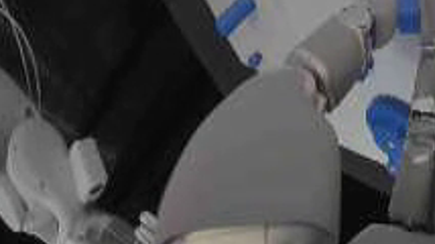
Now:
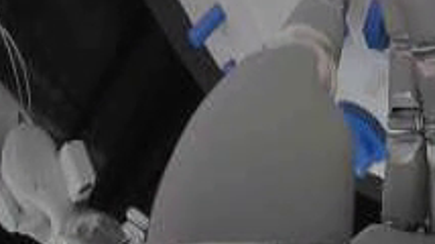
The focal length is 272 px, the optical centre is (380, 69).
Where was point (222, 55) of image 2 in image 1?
[247, 50]
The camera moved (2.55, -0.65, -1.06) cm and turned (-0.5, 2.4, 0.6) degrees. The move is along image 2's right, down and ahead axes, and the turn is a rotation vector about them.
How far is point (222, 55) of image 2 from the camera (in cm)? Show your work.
Match in image 1: (247, 50)
Lens distortion: too large to triangulate
Depth ~ 30.8 cm
